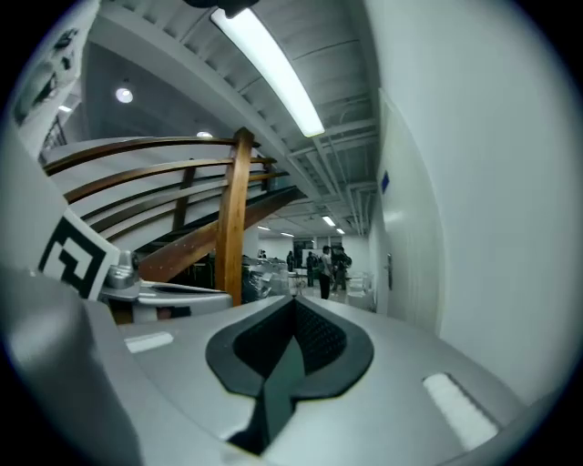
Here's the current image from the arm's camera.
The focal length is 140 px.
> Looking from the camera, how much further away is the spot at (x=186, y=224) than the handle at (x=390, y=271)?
60.8 cm
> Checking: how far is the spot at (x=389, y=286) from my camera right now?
108.8 cm
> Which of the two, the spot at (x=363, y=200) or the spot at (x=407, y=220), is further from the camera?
The spot at (x=363, y=200)
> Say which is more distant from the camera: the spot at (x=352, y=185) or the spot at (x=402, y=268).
The spot at (x=352, y=185)
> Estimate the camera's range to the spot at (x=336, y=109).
104.2 cm
